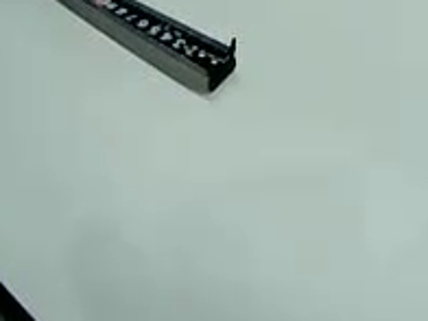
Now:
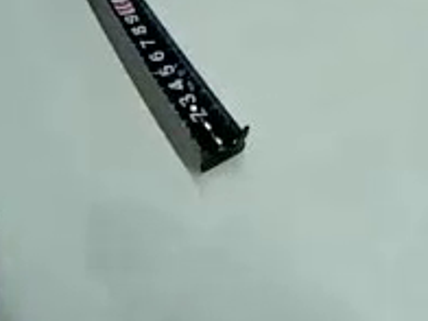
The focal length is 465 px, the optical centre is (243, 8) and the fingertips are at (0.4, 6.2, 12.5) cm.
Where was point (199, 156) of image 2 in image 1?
[205, 78]
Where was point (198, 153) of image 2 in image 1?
[204, 77]
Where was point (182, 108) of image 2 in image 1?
[177, 49]
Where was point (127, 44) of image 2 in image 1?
[113, 24]
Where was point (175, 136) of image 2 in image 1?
[176, 72]
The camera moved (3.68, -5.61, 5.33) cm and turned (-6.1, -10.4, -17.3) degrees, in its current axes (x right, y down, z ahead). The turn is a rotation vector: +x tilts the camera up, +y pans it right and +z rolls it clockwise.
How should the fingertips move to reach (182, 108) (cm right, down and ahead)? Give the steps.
In image 1: (177, 49)
Lens distortion: small
Corrected for the turn = (177, 49) rotated by (6.1, 10.4, 17.3) degrees = (259, -9)
Shift in y = -9 - 108 = -117 px
Pixels from centre = -9 - 8 = -17 px
Depth = (focal length * move down - pixels from centre * move ahead) / shift = (465 * (-5.61) - (-17) * 5.33) / (-117) = (-2608.65 - (-90.61)) / (-117) = -2518.04 / (-117) = 21.5 cm
Right of the camera = (x - centre x) * depth / focal length = (182 - 243) * 21.5 / 465 = -2.8 cm
Down from the camera = (y - centre y) * depth / focal length = (108 - 8) * 21.5 / 465 = 4.6 cm
From the fingertips = (right, down, depth) - fingertips = (-2.8, 4.6, 21.5) - (0.4, 6.2, 12.5) = (-3.2, -1.6, 9.0) cm
Between the fingers? no
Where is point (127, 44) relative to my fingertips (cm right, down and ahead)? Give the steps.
In image 1: (113, 24)
Lens distortion: small
Corrected for the turn = (113, 24) rotated by (6.1, 10.4, 17.3) degrees = (207, -51)
Shift in y = -51 - 44 = -95 px
Pixels from centre = -51 - 8 = -59 px
Depth = (focal length * move down - pixels from centre * move ahead) / shift = (465 * (-5.61) - (-59) * 5.33) / (-95) = (-2608.65 - (-314.47)) / (-95) = -2294.18 / (-95) = 24.1 cm
Right of the camera: about -6.2 cm
Down from the camera: about 1.9 cm
From the fingertips = (right, down, depth) - fingertips = (-6.2, 1.9, 24.1) - (0.4, 6.2, 12.5) = (-6.6, -4.3, 11.6) cm
Between the fingers? no
